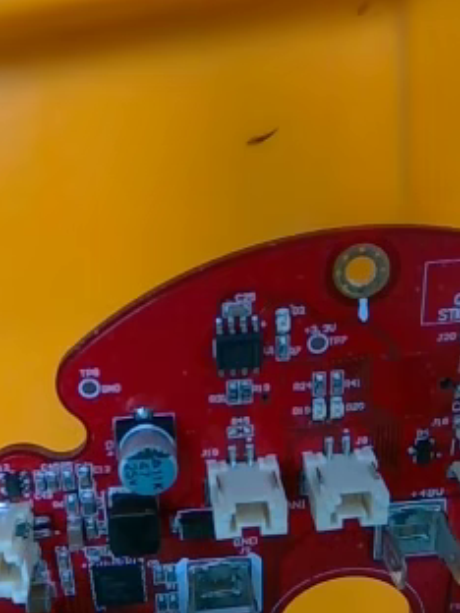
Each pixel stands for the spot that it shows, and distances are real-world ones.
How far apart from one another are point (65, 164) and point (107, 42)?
0.107 ft

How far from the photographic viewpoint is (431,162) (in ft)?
0.71

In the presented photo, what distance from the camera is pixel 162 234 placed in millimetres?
217

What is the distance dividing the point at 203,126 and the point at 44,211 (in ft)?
0.16

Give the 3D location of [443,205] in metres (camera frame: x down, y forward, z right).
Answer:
(-0.027, 0.217, 0.057)

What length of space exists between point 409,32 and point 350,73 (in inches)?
0.70

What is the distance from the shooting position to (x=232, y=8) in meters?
0.20

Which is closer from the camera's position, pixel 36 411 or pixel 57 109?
pixel 57 109

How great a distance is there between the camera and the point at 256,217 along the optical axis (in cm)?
22.1

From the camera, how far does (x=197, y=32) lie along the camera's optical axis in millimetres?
200

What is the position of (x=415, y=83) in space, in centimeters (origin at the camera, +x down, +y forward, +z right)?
(-5.9, 21.5, 4.9)

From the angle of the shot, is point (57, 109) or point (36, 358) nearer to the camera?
point (57, 109)

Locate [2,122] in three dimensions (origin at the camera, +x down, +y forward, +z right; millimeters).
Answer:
(-48, 198, -59)

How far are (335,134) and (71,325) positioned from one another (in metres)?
0.09

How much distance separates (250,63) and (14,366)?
107mm

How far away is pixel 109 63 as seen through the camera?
7.82 inches

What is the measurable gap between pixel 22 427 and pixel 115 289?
0.05m

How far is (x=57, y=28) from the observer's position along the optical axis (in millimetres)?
191

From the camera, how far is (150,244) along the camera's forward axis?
0.712 feet

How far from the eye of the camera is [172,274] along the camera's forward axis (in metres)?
0.22
